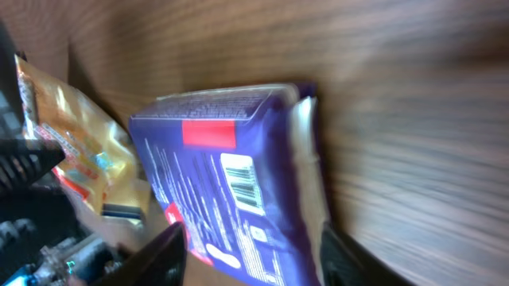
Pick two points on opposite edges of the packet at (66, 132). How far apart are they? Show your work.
Actual span ≈ 17.0 cm
Edges: (20, 91), (147, 205)
Span in the image = √((147 − 20)² + (205 − 91)²) = 171 px
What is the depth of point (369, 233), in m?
0.161
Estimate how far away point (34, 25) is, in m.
0.328
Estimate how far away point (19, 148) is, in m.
0.169
